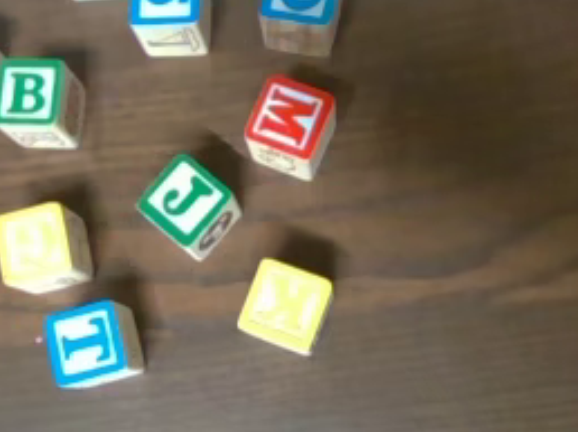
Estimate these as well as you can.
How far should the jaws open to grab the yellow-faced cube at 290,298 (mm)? 32 mm
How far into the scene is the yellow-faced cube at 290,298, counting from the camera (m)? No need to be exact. 0.29 m
